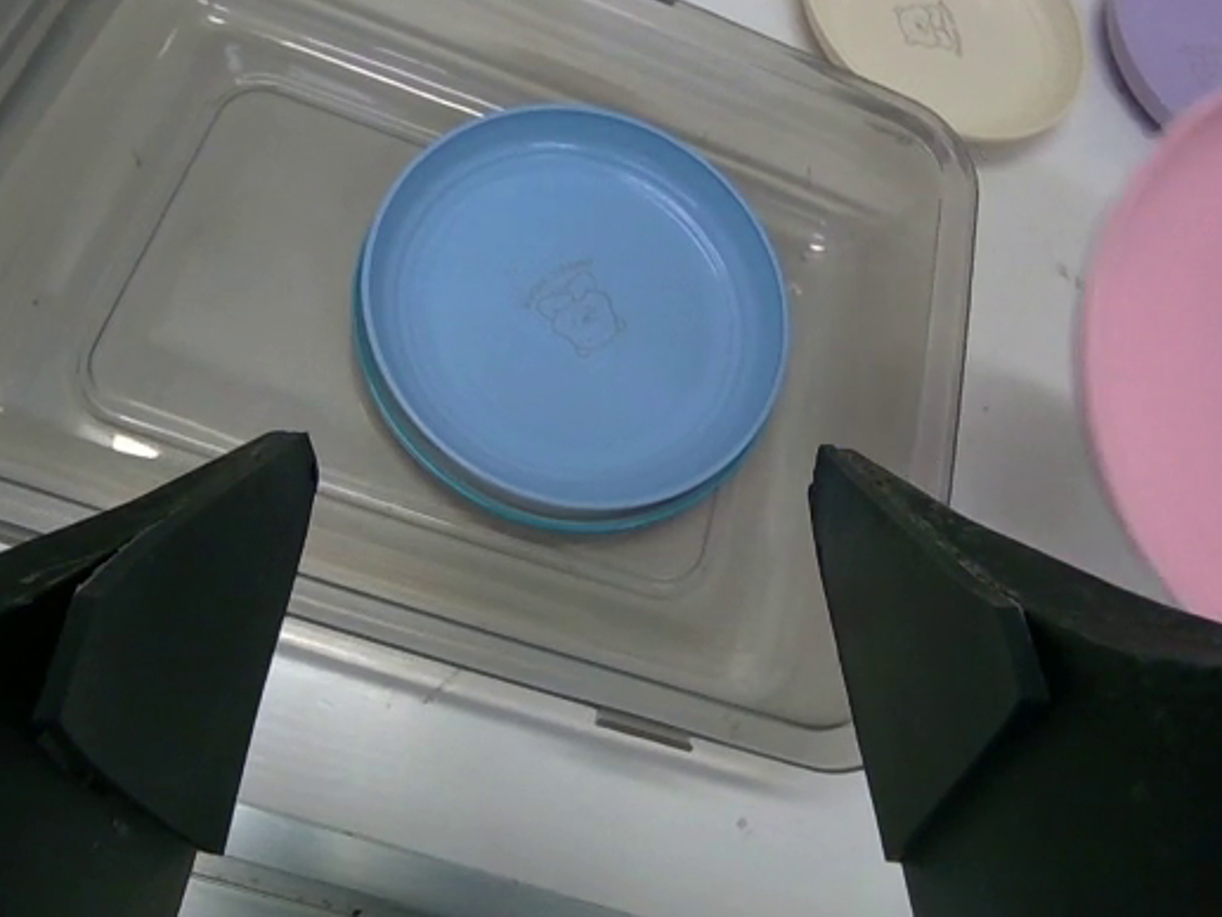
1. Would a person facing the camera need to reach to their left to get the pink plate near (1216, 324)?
yes
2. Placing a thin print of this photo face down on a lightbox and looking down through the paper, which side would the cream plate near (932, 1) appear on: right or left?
left
